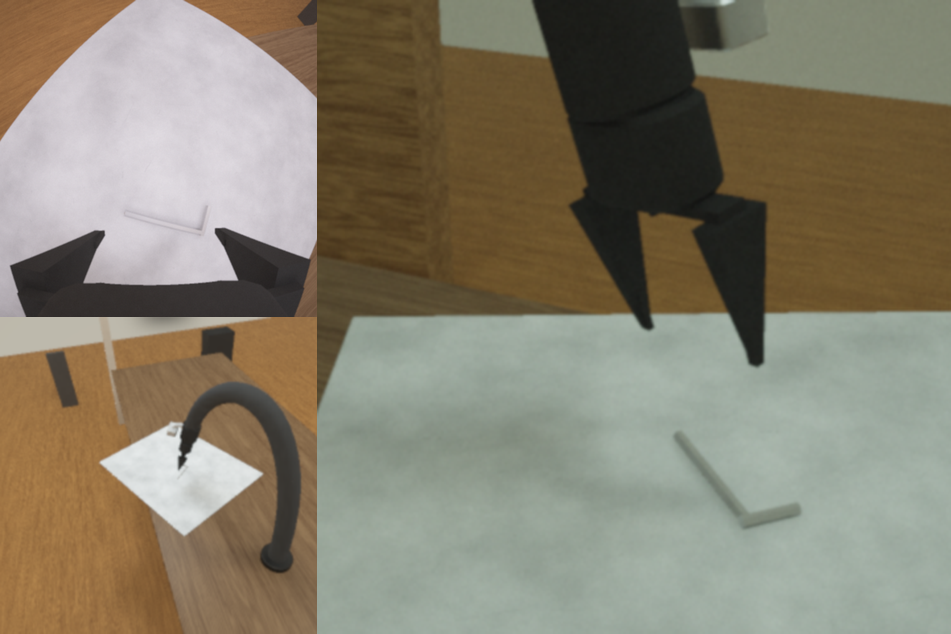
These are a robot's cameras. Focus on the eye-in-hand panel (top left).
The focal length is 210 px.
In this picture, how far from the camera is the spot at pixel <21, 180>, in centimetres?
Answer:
19.9 centimetres or so.
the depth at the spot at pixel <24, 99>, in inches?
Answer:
Approximately 39.2 inches.
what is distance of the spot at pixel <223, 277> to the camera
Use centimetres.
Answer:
The depth is 21.3 centimetres.
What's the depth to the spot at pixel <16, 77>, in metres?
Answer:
Maybe 1.011 metres.
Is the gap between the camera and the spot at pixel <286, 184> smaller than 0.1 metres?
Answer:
no
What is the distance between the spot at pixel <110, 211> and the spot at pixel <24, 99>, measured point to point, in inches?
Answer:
Around 43.8 inches, point to point.
